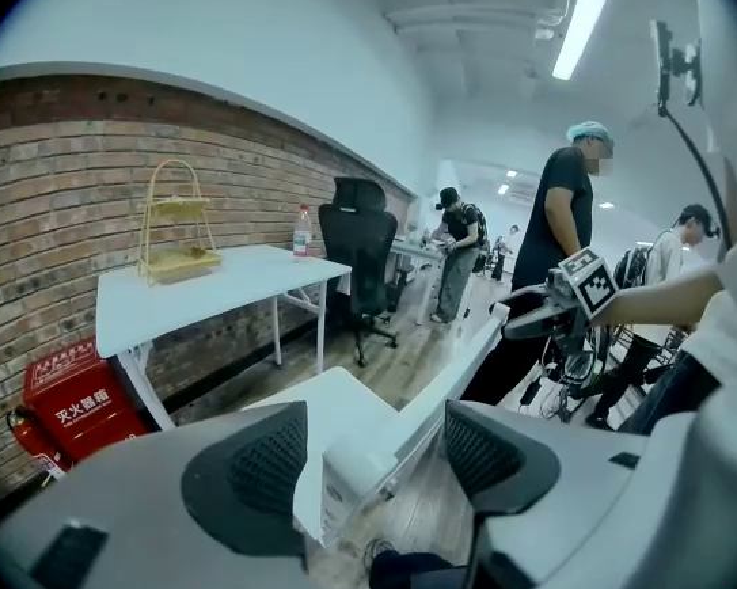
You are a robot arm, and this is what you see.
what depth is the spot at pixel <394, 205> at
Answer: 2.51 metres, roughly.
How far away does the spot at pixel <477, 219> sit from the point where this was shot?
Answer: Close to 1.89 metres.
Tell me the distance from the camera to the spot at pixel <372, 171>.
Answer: Somewhere near 1.83 metres.
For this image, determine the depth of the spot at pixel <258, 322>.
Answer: It's 1.21 metres away.
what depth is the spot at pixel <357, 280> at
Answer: Somewhere near 1.26 metres.
